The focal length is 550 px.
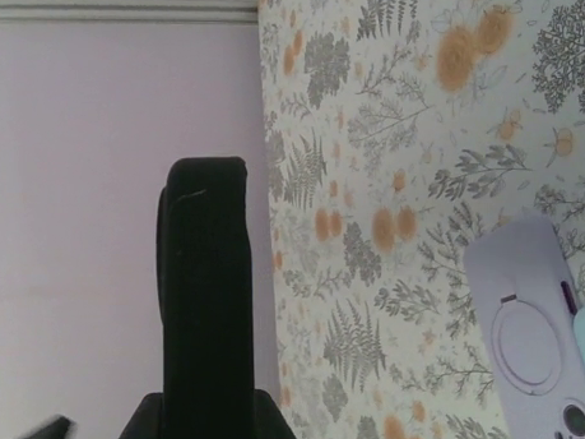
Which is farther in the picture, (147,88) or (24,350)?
(147,88)

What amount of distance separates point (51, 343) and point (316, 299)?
1.383ft

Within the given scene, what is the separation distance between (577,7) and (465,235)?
0.163 m

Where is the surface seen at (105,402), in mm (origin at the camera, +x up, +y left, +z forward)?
(-289, 295, 823)

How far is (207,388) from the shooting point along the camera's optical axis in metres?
0.075

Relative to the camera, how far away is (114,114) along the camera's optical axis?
2.772 feet

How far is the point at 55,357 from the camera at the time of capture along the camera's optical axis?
79.8cm

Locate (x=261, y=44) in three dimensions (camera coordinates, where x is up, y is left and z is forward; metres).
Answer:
(0.273, 0.051, 0.863)

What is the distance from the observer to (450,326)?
44.7cm

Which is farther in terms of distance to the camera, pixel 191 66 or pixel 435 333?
pixel 191 66

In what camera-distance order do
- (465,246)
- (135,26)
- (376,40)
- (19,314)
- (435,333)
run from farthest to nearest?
(135,26) > (19,314) > (376,40) > (435,333) > (465,246)

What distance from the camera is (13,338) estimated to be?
0.778 metres

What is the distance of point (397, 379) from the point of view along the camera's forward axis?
0.528 meters

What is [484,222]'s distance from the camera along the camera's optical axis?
1.328 ft

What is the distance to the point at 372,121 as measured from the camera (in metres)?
0.546

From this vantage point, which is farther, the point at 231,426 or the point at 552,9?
the point at 552,9

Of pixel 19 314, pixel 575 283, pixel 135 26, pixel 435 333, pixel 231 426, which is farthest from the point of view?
pixel 135 26

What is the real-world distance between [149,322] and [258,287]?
0.185 meters

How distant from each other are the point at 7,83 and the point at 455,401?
2.461ft

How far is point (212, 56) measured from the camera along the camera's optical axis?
2.965ft

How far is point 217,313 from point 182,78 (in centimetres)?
86.2

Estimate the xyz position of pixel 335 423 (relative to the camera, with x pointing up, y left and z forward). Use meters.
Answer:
(-0.242, -0.049, 0.663)

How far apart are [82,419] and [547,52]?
0.778m
